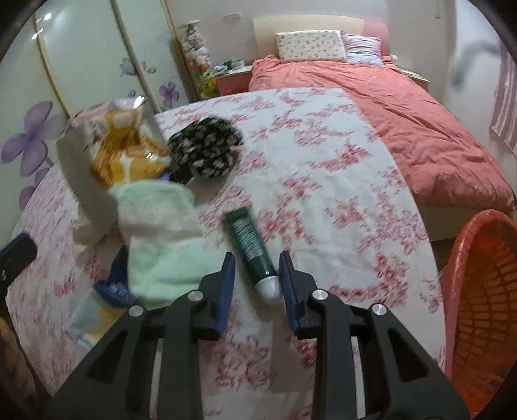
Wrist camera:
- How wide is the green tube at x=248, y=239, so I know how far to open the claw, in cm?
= 1.6
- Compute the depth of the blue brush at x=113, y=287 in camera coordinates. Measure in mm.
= 101
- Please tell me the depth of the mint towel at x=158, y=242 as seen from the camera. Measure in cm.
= 12.0
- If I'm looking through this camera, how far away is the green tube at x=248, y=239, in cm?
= 13.4
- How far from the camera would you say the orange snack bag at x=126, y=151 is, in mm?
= 141
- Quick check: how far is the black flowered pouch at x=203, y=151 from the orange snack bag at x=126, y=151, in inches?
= 2.9
